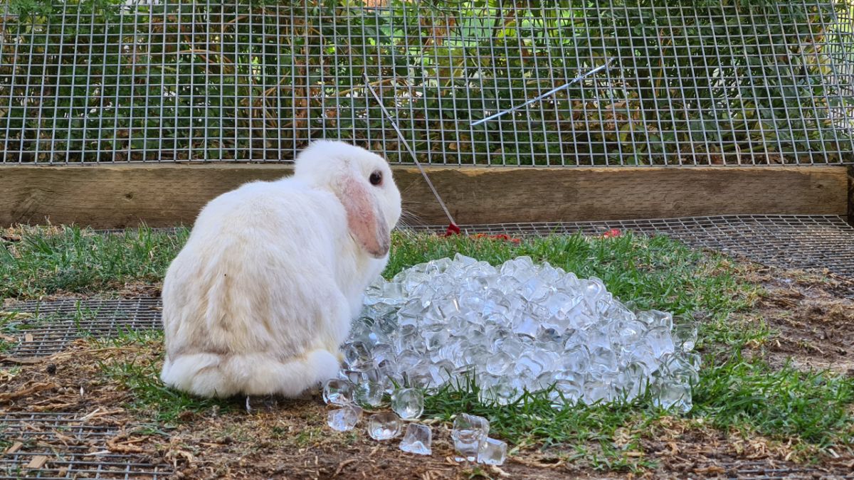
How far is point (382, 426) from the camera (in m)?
2.621
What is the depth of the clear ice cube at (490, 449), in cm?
244.7
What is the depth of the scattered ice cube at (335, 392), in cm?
284.2
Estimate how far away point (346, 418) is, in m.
2.676
